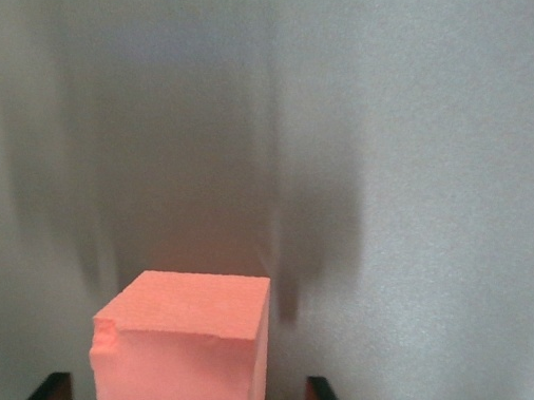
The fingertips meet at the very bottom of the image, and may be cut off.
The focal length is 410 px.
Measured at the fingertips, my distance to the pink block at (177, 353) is 1.6in.
